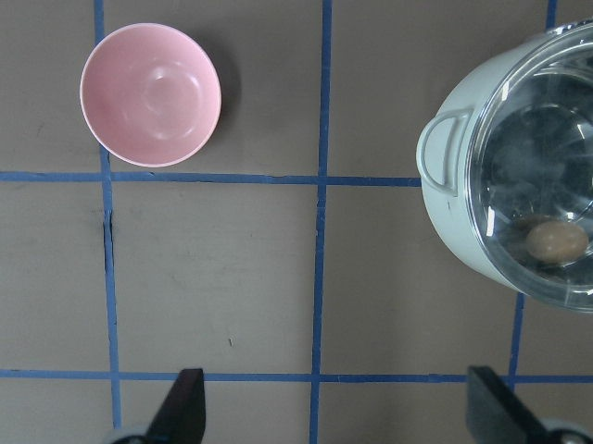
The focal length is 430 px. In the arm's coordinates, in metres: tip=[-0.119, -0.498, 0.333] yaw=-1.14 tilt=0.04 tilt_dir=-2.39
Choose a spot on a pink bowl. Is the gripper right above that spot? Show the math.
Pink bowl: pixel (149, 82)
Spot straight below the gripper: (306, 232)
Gap right in the image ~ -0.166 m
Gap up in the image ~ 0.164 m
Image right, in the arm's axes = (cos(yaw), sin(yaw)) = (cos(-1.14), sin(-1.14)) = (0.418, -0.909)
Image up, in the arm's axes = (-sin(yaw), cos(yaw)) = (0.909, 0.418)
Move = gap right * image right + gap up * image up = -0.166 * (0.418, -0.909) + 0.164 * (0.909, 0.418) = (0.080, 0.219) m
Target = tip + move = (-0.119, -0.498) + (0.080, 0.219) = (-0.039, -0.279) m
Distance to move = sqrt(0.080**2 + 0.219**2) = 0.233 m
Lined up (within 0.02 m)? 0.233 >= 0.02, so no
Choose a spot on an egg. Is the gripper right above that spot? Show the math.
Egg: pixel (554, 240)
Spot straight below the gripper: (306, 232)
Gap right in the image ~ 0.243 m
Gap up in the image ~ 0.002 m
Image right, in the arm's axes = (cos(yaw), sin(yaw)) = (cos(-1.14), sin(-1.14)) = (0.418, -0.909)
Image up, in the arm's axes = (-sin(yaw), cos(yaw)) = (0.909, 0.418)
Move = gap right * image right + gap up * image up = 0.243 * (0.418, -0.909) + 0.002 * (0.909, 0.418) = (0.103, -0.220) m
Target = tip + move = (-0.119, -0.498) + (0.103, -0.220) = (-0.016, -0.718) m
Distance to move = sqrt(0.103**2 + (-0.220)**2) = 0.243 m
Lined up (within 0.02 m)? 0.243 >= 0.02, so no
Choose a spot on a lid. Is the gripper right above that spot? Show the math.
Lid: pixel (530, 161)
Spot straight below the gripper: (306, 232)
Gap right in the image ~ 0.233 m
Gap up in the image ~ 0.079 m
Image right, in the arm's axes = (cos(yaw), sin(yaw)) = (cos(-1.14), sin(-1.14)) = (0.418, -0.909)
Image up, in the arm's axes = (-sin(yaw), cos(yaw)) = (0.909, 0.418)
Move = gap right * image right + gap up * image up = 0.233 * (0.418, -0.909) + 0.079 * (0.909, 0.418) = (0.169, -0.179) m
Target = tip + move = (-0.119, -0.498) + (0.169, -0.179) = (0.050, -0.677) m
Distance to move = sqrt(0.169**2 + (-0.179)**2) = 0.246 m
Lined up (within 0.02 m)? 0.246 >= 0.02, so no
